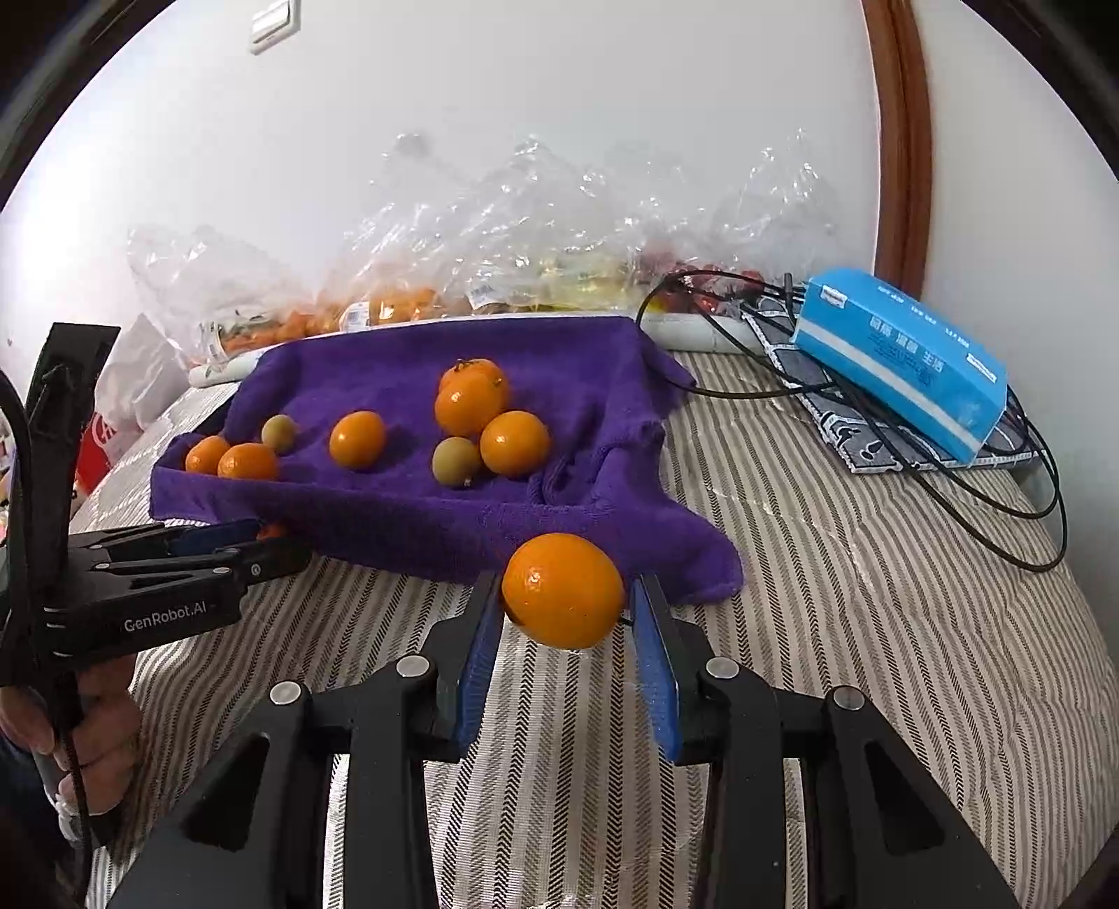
> If this photo were turned upside down, which would then appear higher in it: the orange at (561, 588) or the blue tissue pack at (857, 323)?
the orange
> In image terms, which way, left or right, should the gripper shift to go from the blue tissue pack at (857, 323) over to the orange at (561, 588)?
left
> Poking the blue tissue pack at (857, 323) so it drifts away from the orange at (561, 588): left or right side, as the camera sees it?
left
> With only the camera's flash lighting them and equally reflective surfaces, which should I tell someone will look dimmer, the blue tissue pack at (857, 323) or the orange at (561, 588)?
the blue tissue pack
